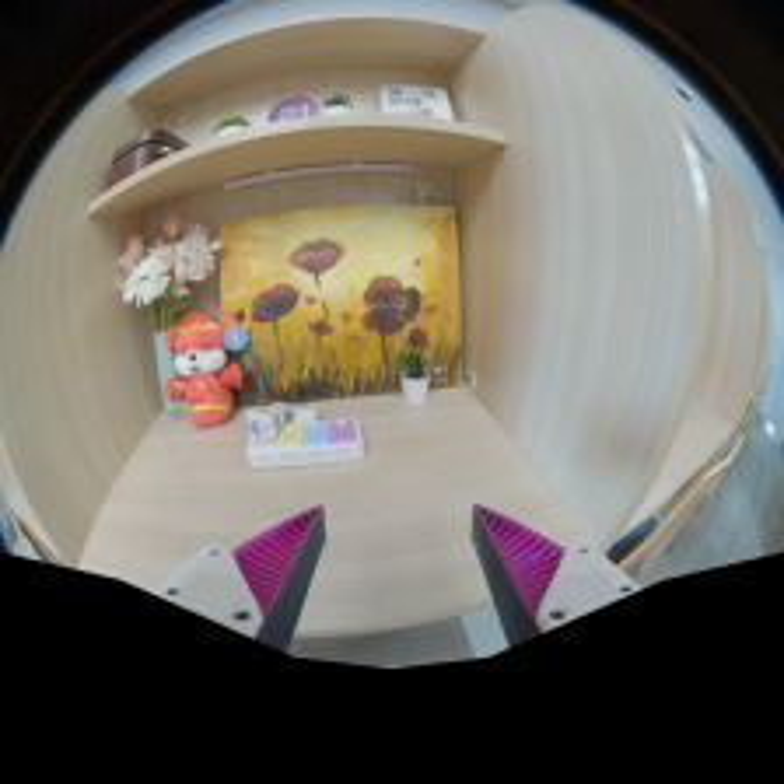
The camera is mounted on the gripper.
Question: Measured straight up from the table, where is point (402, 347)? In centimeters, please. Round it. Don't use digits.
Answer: ten centimetres

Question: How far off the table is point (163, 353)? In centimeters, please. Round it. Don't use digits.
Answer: sixteen centimetres

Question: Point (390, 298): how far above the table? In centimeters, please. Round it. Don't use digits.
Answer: twenty centimetres

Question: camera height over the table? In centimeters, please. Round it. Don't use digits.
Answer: thirty-one centimetres

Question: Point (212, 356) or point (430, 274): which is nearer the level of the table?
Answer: point (212, 356)

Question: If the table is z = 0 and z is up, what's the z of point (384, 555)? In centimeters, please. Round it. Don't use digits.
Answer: zero centimetres

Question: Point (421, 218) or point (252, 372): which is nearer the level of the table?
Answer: point (252, 372)

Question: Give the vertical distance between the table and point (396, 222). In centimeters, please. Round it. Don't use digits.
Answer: thirty-six centimetres

